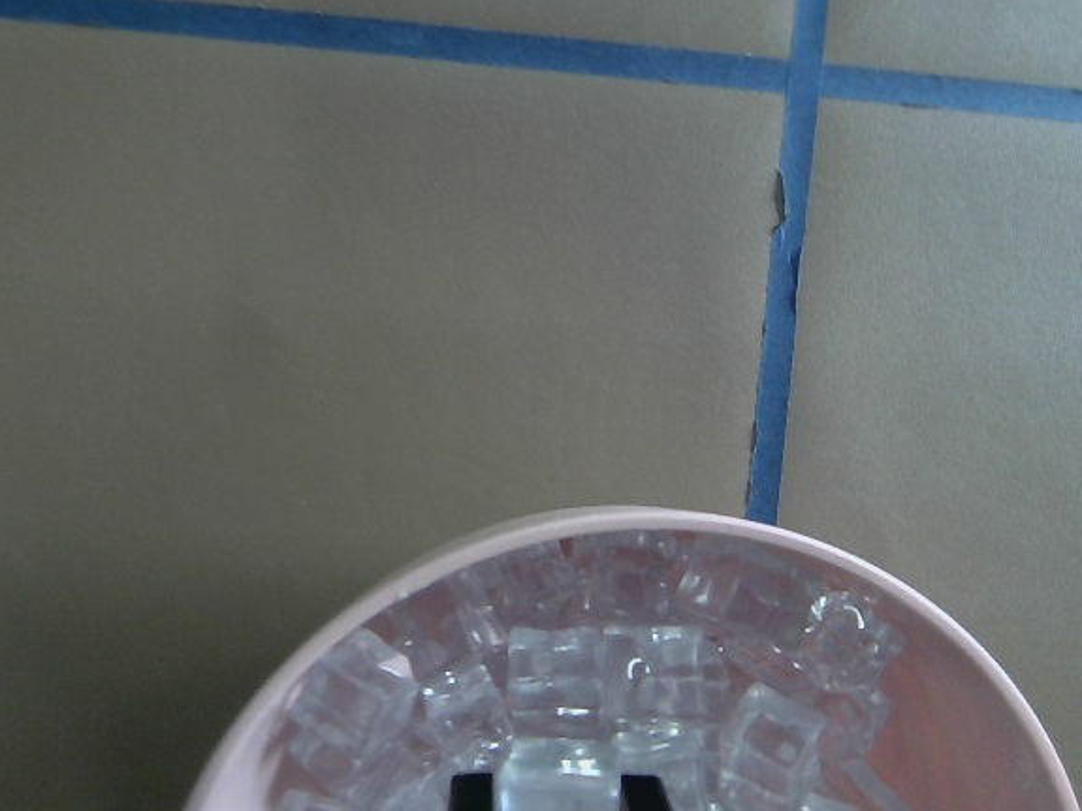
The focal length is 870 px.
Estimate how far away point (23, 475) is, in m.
0.262
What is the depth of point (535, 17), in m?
0.262
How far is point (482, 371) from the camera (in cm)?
26.9
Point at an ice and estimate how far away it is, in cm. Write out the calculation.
Position in the image: (552, 661)
Endpoints: (509, 683), (601, 683)
Apparent size = 601 − 509 = 92 px
Actual size ≈ 2.3 cm
Depth = focal length × actual size / apparent size = 870 × 2.3 / 92 = 21.7 cm
